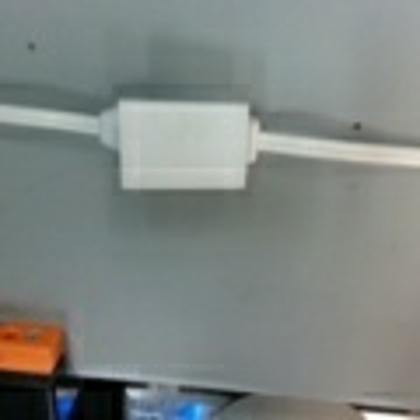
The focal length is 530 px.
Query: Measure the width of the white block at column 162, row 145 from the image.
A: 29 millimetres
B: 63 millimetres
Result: A
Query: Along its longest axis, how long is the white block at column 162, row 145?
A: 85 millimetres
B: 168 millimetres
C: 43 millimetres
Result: C
